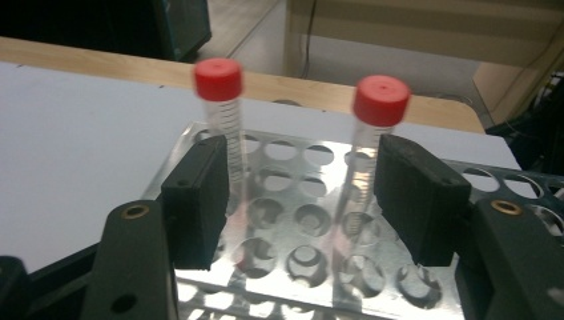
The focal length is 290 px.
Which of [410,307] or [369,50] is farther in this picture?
[369,50]

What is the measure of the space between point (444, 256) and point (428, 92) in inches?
75.68

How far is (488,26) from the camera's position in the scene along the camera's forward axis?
1185 mm

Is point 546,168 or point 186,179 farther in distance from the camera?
point 546,168

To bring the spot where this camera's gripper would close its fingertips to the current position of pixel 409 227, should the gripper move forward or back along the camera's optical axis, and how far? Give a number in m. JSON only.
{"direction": "back", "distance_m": 0.029}

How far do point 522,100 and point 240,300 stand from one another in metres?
1.663

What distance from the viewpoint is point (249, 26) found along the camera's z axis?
2385 mm

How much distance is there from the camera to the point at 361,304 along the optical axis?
0.098 m

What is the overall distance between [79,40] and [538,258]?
1.602 metres

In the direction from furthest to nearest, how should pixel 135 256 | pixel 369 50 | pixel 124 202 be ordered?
pixel 369 50 → pixel 124 202 → pixel 135 256

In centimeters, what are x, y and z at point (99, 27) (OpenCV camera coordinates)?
(-78.6, -57.0, 123.5)

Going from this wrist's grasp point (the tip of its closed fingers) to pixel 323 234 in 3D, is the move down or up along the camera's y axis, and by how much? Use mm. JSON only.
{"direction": "down", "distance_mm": 26}

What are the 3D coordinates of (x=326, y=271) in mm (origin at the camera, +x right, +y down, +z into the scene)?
(17, 42, 108)

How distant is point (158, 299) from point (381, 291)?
3.18 inches

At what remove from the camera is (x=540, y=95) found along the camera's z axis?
125.3 centimetres

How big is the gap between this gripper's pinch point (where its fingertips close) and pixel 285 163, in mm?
55

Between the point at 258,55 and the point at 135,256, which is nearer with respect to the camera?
the point at 135,256

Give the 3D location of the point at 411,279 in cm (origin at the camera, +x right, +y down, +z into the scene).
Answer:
(5.0, 4.6, 11.0)

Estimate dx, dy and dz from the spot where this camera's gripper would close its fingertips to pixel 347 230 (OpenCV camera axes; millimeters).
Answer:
(20, 24, 14)

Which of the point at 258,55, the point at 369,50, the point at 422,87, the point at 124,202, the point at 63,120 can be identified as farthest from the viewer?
the point at 369,50

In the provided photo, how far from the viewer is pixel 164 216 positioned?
0.233 ft

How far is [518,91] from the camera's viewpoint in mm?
1298

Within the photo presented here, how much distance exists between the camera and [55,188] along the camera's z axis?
238mm

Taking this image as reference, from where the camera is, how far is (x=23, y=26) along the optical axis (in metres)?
1.110

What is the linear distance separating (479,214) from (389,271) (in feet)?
0.166

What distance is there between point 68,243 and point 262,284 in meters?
0.176

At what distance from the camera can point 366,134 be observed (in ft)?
0.336
